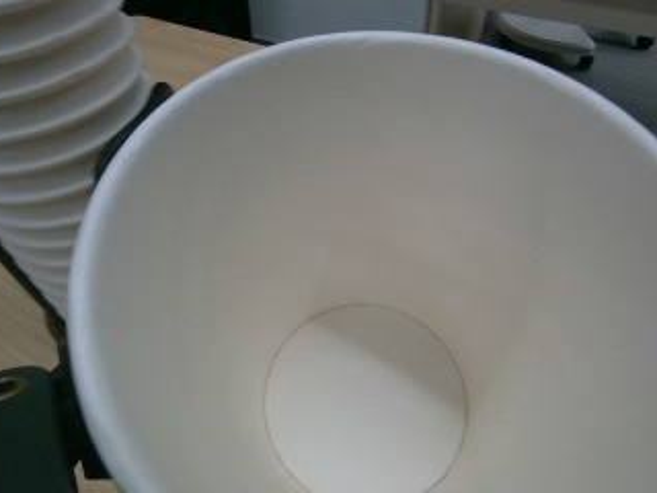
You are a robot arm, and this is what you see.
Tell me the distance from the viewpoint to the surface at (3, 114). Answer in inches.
5.6 in
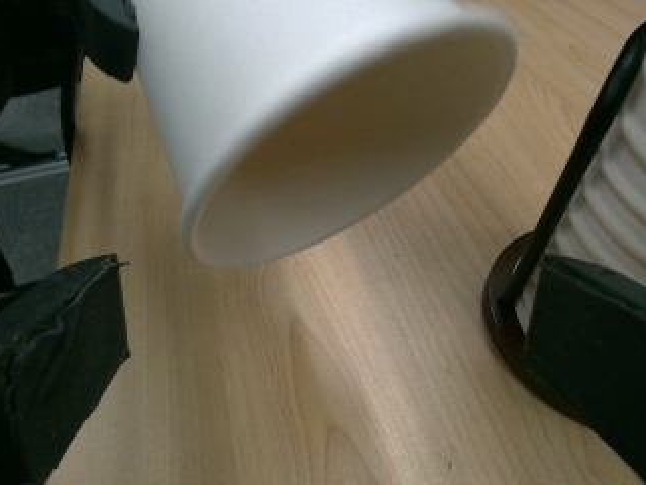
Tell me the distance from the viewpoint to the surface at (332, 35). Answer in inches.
2.9 in
